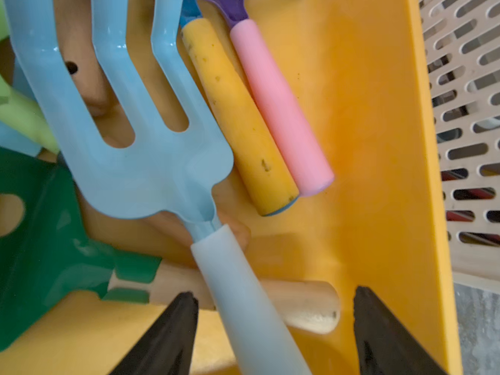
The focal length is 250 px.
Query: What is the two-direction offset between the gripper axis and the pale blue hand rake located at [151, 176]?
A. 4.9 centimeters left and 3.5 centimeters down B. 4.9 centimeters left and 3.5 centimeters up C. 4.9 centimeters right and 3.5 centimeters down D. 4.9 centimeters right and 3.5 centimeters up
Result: B.
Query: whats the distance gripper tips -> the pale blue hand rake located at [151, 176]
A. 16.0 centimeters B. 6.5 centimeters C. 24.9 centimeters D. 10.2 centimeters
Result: B.
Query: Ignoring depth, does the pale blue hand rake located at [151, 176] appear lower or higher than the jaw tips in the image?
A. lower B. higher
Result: B.
